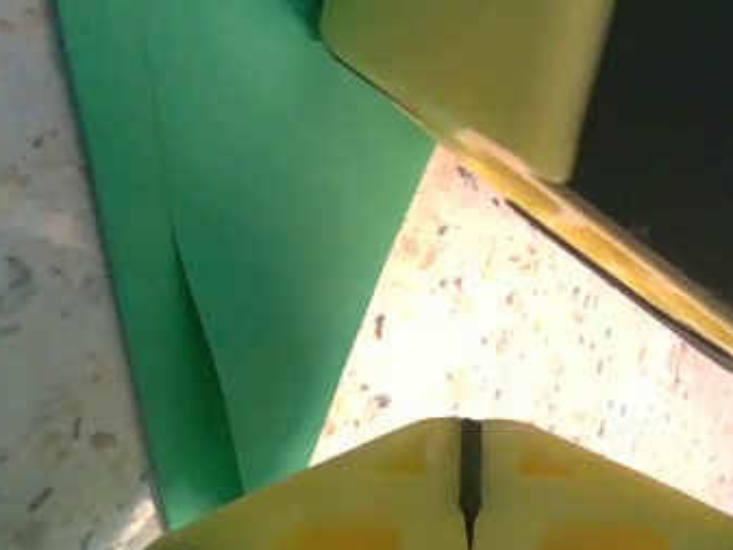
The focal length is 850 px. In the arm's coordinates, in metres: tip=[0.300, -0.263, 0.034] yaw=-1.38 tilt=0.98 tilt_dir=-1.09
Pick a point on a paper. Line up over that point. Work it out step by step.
Paper: at (255, 70)
Going straight down, the gripper lands at: (311, 399)
Error right in the picture: about -0.006 m
Error up in the picture: about 0.042 m
Picture right, in the arm's axes = (cos(yaw), sin(yaw)) = (cos(-1.38), sin(-1.38)) = (0.190, -0.982)
Picture up, in the arm's axes = (-sin(yaw), cos(yaw)) = (0.982, 0.190)
Move = error right * picture right + error up * picture up = -0.006 * (0.190, -0.982) + 0.042 * (0.982, 0.190) = (0.040, 0.014) m
Target = tip + move = (0.300, -0.263) + (0.040, 0.014) = (0.340, -0.249) m
Distance to move = sqrt(0.040^2 + 0.014^2) = 0.042 m
Lined up before moving (within 0.02 m)? 0.042 >= 0.02, so no
